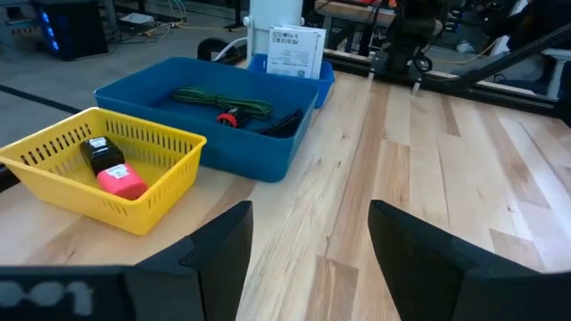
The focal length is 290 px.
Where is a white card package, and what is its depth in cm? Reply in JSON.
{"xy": [294, 52], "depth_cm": 52.2}
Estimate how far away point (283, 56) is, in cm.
52.5
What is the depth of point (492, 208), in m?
0.353
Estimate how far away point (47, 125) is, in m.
1.921
